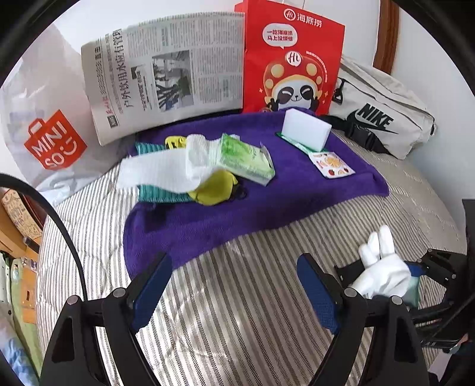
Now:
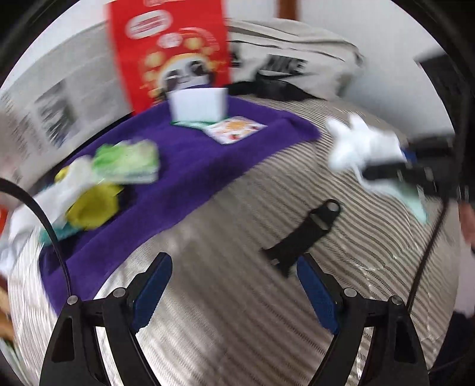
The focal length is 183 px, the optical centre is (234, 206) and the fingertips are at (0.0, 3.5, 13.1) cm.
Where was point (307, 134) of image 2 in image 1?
[381, 190]
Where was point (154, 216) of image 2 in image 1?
[263, 215]
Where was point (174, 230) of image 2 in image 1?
[274, 232]
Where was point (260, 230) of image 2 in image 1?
[336, 252]
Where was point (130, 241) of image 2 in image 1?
[237, 228]
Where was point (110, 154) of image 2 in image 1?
[238, 147]
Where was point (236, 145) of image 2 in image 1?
[333, 181]
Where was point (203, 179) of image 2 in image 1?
[306, 200]
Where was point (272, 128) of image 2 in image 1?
[360, 177]
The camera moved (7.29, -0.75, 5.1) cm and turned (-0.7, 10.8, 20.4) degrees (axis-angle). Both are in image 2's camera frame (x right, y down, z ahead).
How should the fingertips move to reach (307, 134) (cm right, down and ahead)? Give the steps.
Match in image 1: (381, 190)
Lens distortion: too large to triangulate
Estimated depth ≈ 22.7 cm
Right of the camera ≈ 10.2 cm
Down from the camera ≈ -10.1 cm
From the fingertips = (right, down, depth) - fingertips = (10.2, -10.1, 22.7) - (0.0, 3.5, 13.1) = (10.2, -13.6, 9.6) cm
Between the fingers? no
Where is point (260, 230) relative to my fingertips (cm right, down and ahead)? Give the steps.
Match in image 1: (336, 252)
Lens distortion: too large to triangulate
Estimated depth ≈ 15.9 cm
Right of the camera = (x - centre x) * depth / focal length = (260 - 234) * 15.9 / 183 = 2.3 cm
Down from the camera = (y - centre y) * depth / focal length = (230 - 206) * 15.9 / 183 = 2.1 cm
From the fingertips = (right, down, depth) - fingertips = (2.3, 2.1, 15.9) - (0.0, 3.5, 13.1) = (2.3, -1.4, 2.8) cm
Between the fingers? no
